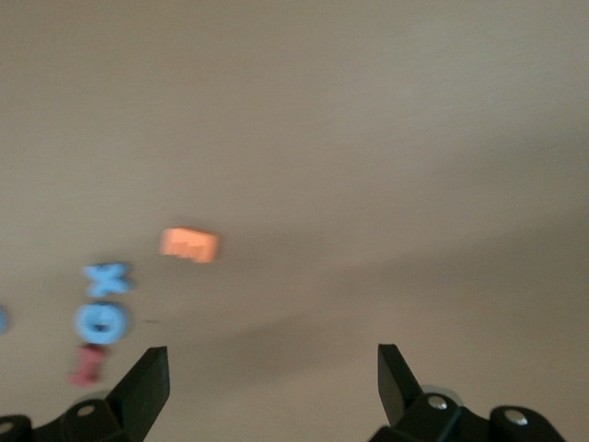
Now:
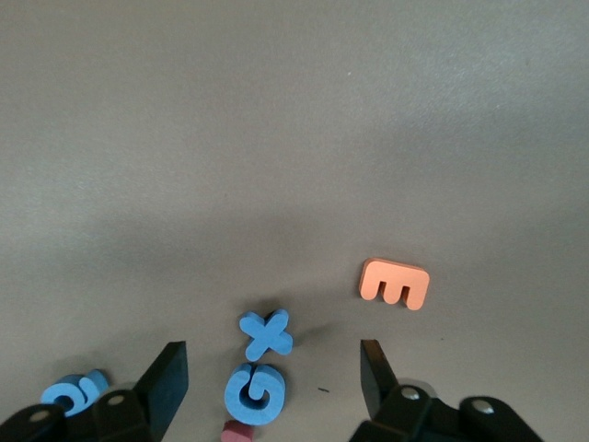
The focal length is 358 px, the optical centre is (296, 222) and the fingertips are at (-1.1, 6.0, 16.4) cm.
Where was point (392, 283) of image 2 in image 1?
[192, 243]
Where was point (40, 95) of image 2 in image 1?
out of view
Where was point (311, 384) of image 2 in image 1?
[146, 316]
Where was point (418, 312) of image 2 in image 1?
[210, 263]
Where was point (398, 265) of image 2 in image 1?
[194, 231]
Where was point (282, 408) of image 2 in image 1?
[124, 332]
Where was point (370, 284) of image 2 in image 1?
[176, 243]
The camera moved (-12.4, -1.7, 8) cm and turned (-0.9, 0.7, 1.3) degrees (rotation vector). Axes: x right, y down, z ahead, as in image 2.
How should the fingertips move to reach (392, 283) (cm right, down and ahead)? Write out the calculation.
Same point in image 1: (192, 243)
Lens distortion: small
Without the rotation = (192, 243) rotated by (0.9, -0.7, -1.3) degrees = (188, 240)
Parallax in x = 188 − 392 = -204 px
Pixels from centre = 188 − 296 = -108 px
Depth = (focal length × move right − pixels from centre × move ahead) / parallax = (358 × (-12.4) − (-108) × 8) / (-204) = (-4439.2 − (-864)) / (-204) = -3575.2 / (-204) = 17.5 cm
Right of the camera = (x − centre x) × depth / focal length = (392 − 296) × 17.5 / 358 = 4.7 cm
Down from the camera = (y − centre y) × depth / focal length = (283 − 222) × 17.5 / 358 = 3.0 cm
From the fingertips = (right, down, depth) − fingertips = (4.7, 3.0, 17.5) − (-1.1, 6.0, 16.4) = (5.8, -3.0, 1.1) cm
If I closed now, would that point be between the fingertips? no
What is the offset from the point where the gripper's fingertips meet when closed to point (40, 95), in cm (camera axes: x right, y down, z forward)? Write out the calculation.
Same point in image 1: out of view, so can't triangulate
Depth ≈ 17.2 cm
Right of the camera ≈ -12.5 cm
Down from the camera ≈ -6.2 cm
From the fingertips = (right, down, depth) − fingertips = (-12.5, -6.2, 17.2) − (-1.1, 6.0, 16.4) = (-11.4, -12.2, 0.8) cm
If I closed now, would that point be between the fingertips? no
